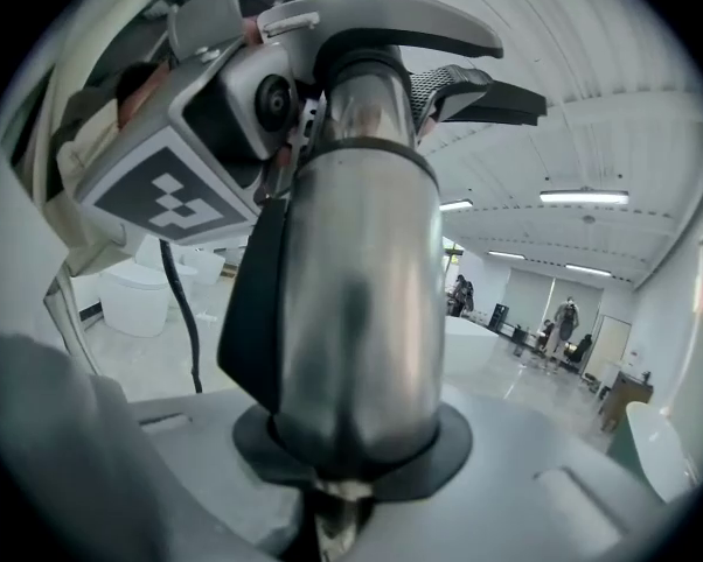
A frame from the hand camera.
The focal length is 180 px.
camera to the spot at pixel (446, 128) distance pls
About 161.2 centimeters.

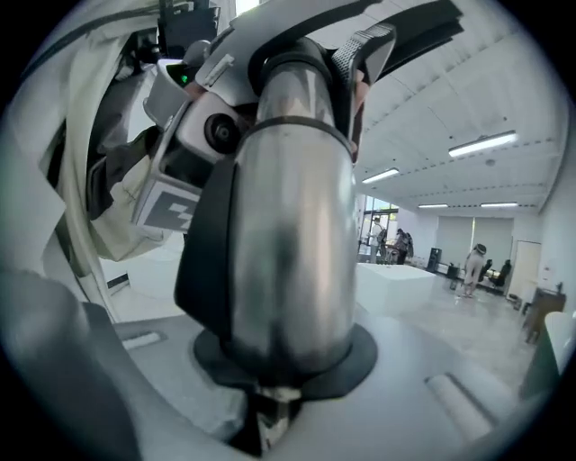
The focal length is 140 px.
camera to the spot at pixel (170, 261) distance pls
About 122.7 centimeters.

